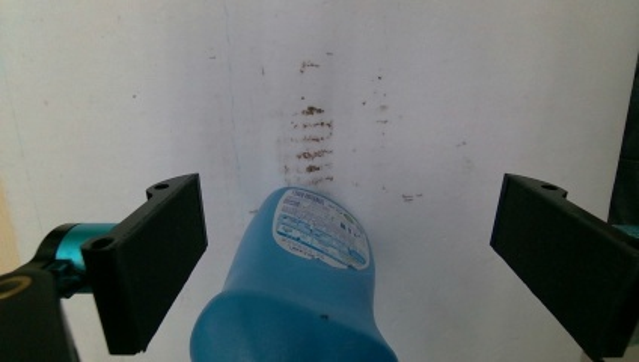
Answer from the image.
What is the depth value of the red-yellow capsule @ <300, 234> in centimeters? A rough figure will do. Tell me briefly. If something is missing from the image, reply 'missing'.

missing

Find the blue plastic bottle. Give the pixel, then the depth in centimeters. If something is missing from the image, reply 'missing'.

<300, 287>, 13 cm

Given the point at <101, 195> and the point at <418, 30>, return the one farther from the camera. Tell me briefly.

I think the point at <101, 195>.

